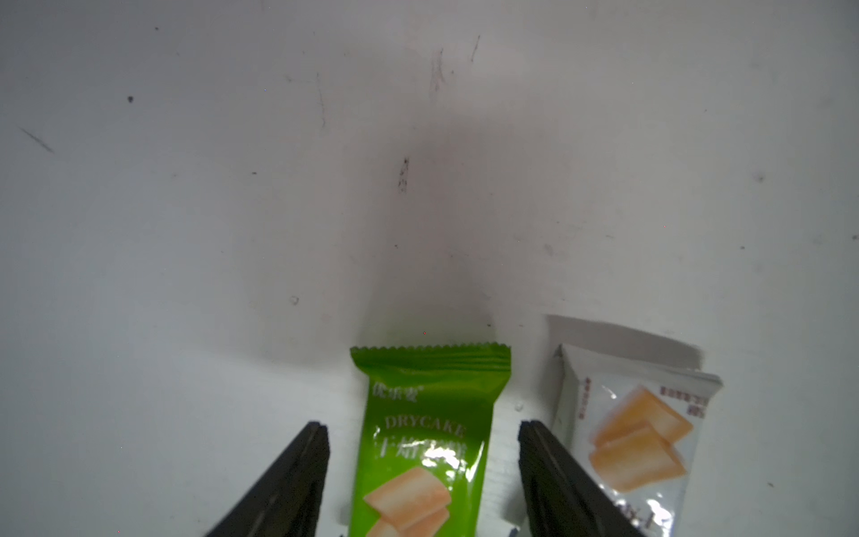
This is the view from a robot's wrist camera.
The in-plane displacement between the gripper axis and the green cookie packet at column 436, row 388 amounts to 0.4 centimetres to the right and 0.7 centimetres up.
The three-part move needed to put the fingertips on the white cookie packet at column 631, row 415 is 6.7 centimetres to the right, 0.3 centimetres up and 0.4 centimetres forward.
The forward offset of the green cookie packet at column 436, row 388 from the gripper's fingertips along the tool axis is 1.1 centimetres.
